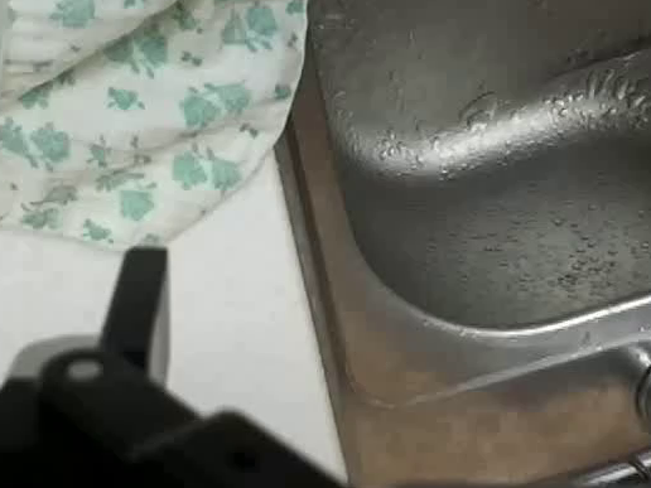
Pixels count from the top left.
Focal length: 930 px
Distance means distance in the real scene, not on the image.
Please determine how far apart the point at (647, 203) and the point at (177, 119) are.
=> 34.7 cm.
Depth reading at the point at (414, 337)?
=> 47.7 cm.
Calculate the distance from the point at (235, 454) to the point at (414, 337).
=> 38.8 cm.
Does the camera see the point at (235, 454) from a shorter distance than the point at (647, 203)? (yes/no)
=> Yes.
